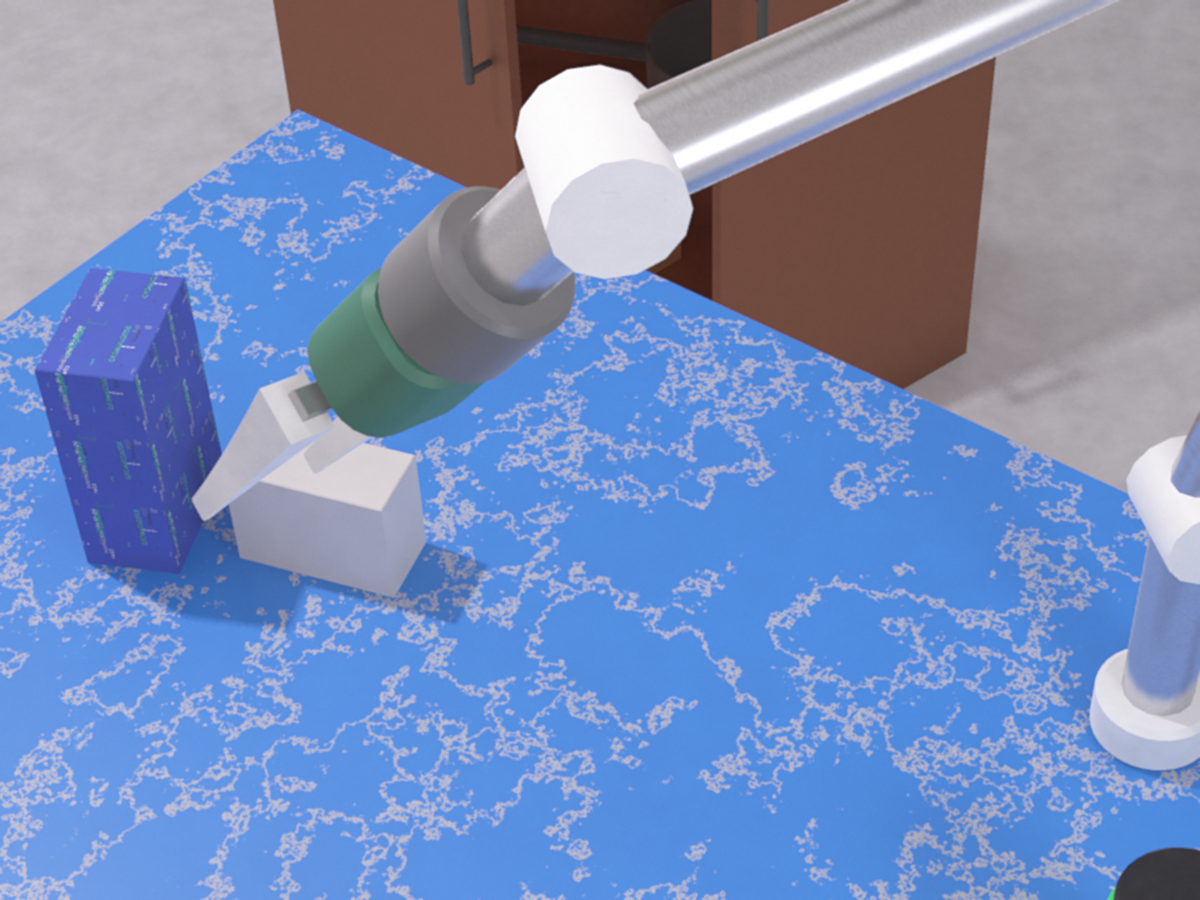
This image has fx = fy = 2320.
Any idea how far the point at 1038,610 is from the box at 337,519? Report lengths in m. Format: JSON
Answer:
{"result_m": 0.44}
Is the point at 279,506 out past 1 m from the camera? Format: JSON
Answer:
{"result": true}
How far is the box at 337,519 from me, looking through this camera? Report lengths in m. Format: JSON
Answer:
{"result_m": 1.43}
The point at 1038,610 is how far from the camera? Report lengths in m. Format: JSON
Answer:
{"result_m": 1.44}
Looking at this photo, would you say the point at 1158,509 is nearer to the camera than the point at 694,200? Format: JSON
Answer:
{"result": true}
